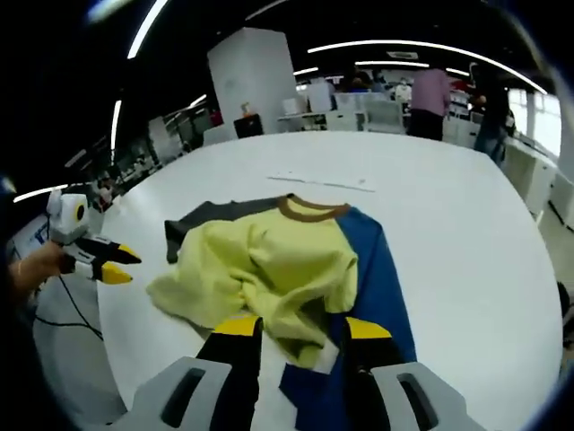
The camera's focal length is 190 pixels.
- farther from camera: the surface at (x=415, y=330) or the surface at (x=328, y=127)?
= surface at (x=328, y=127)
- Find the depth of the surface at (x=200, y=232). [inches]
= 8.6
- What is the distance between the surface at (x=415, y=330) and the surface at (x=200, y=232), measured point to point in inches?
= 10.8
